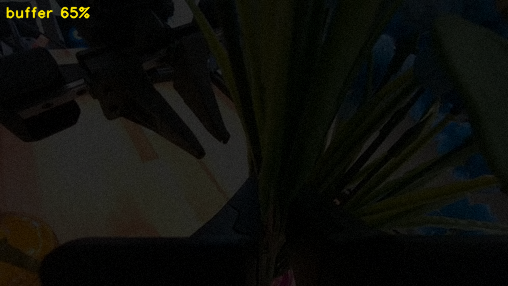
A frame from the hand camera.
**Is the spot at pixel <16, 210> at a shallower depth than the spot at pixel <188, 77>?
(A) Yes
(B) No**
B

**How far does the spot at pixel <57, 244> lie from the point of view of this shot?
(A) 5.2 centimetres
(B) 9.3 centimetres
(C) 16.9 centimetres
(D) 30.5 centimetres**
C

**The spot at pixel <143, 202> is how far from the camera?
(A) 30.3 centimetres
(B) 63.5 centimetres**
A

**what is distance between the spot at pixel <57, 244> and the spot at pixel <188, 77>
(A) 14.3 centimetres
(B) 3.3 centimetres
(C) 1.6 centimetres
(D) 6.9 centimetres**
A

